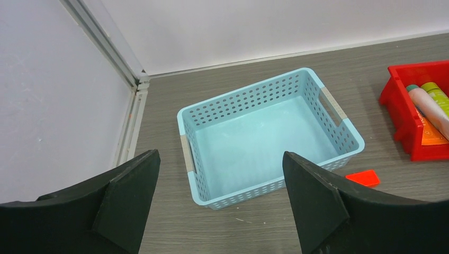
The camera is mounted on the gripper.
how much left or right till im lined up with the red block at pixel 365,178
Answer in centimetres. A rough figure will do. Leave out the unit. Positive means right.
25
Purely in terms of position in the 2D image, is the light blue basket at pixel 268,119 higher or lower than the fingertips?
higher
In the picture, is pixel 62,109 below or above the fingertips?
above
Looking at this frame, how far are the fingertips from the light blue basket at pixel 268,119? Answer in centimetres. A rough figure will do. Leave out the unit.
39
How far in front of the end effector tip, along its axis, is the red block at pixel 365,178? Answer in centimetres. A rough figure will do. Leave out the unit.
10
